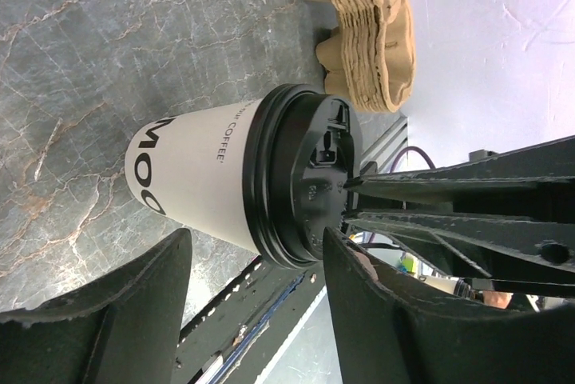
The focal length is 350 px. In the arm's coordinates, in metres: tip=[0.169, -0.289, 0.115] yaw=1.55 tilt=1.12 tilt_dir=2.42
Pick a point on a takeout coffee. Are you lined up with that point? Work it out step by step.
Takeout coffee: at (196, 180)
Spot straight below the gripper: (255, 236)
Offset right in the picture ≈ -0.003 m
Offset up in the picture ≈ 0.023 m
Picture right, in the arm's axes = (cos(yaw), sin(yaw)) = (cos(1.55), sin(1.55)) = (0.021, 1.000)
Picture up, in the arm's axes = (-sin(yaw), cos(yaw)) = (-1.000, 0.021)
Move = offset right × picture right + offset up × picture up = -0.003 × (0.021, 1.000) + 0.023 × (-1.000, 0.021) = (-0.023, -0.003) m
Goal = tip + move = (0.169, -0.289) + (-0.023, -0.003) = (0.146, -0.292) m
Distance to move = √((-0.023)² + (-0.003)²) = 0.023 m
Lined up (within 0.02 m)? 0.023 ≥ 0.02, so no
